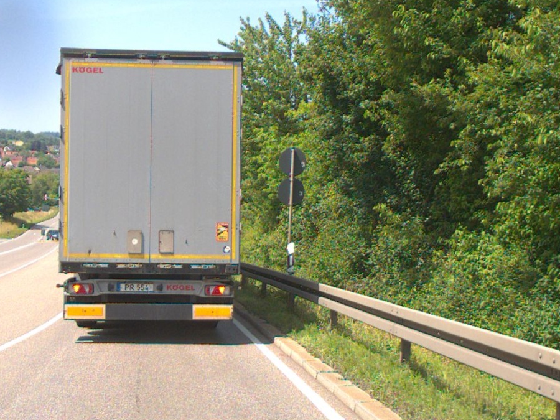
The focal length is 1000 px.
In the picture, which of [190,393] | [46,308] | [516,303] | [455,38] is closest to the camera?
[190,393]

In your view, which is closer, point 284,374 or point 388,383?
point 388,383

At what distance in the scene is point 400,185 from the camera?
22.1 meters

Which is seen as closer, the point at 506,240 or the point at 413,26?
the point at 506,240

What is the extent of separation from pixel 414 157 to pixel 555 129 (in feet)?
31.1

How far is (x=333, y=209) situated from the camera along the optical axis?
1072 inches

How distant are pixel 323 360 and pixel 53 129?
4861 millimetres

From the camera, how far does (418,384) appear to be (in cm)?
917

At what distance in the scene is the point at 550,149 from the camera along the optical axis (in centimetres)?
1275

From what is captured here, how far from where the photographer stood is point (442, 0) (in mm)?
16127

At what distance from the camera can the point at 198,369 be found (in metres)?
11.6

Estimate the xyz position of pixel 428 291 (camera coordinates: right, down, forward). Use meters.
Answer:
(2.67, 1.41, 18.47)

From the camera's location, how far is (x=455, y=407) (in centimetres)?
838

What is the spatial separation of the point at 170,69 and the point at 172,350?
3.72 m

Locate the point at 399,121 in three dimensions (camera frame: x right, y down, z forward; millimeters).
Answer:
(2227, -1587, 19275)

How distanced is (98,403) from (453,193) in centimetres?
1081

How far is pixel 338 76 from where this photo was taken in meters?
22.6

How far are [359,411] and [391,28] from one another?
9.42 metres

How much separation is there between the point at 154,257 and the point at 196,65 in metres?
2.62

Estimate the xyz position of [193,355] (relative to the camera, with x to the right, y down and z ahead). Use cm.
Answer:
(-114, 183, 1320)

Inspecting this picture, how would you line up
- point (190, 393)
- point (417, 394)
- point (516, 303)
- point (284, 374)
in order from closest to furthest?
point (417, 394)
point (190, 393)
point (284, 374)
point (516, 303)

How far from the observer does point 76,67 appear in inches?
544

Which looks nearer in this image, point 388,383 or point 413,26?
point 388,383
